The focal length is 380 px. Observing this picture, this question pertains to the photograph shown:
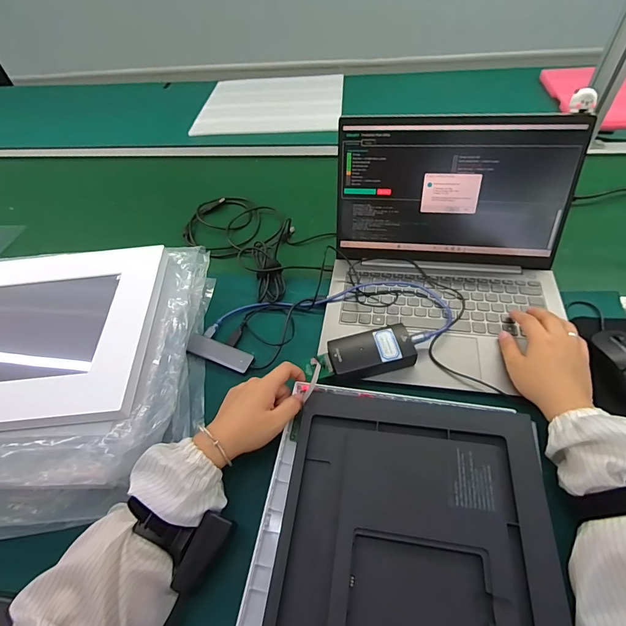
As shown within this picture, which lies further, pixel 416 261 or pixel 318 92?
pixel 318 92

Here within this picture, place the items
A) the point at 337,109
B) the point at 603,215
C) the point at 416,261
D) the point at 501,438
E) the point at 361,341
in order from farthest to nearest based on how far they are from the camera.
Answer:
the point at 337,109
the point at 603,215
the point at 416,261
the point at 361,341
the point at 501,438

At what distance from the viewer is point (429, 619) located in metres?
0.319

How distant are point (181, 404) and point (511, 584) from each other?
0.396 meters

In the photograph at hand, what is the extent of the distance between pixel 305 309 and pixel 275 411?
18.3cm

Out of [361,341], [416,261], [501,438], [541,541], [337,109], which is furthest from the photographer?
[337,109]

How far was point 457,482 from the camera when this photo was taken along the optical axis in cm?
37.7

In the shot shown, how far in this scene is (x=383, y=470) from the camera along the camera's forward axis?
392 millimetres

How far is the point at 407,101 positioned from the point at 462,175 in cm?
63.6

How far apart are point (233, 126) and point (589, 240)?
87.6cm

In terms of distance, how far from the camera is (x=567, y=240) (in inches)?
29.78

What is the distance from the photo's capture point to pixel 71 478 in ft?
1.306

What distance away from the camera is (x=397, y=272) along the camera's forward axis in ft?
1.935

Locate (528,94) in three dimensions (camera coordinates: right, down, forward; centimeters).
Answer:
(58.0, -59.0, 101.7)

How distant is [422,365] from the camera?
0.487 m

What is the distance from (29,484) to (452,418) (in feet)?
1.512

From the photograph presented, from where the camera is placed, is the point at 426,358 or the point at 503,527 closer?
the point at 503,527

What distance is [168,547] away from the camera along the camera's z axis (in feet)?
1.196

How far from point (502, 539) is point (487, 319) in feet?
0.896

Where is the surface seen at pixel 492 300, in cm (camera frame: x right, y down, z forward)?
(25.7, -1.8, 54.1)

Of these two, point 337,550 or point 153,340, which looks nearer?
point 337,550

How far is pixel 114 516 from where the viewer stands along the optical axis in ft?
1.227

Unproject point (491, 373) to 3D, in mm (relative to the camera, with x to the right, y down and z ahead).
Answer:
(222, 76, 469)
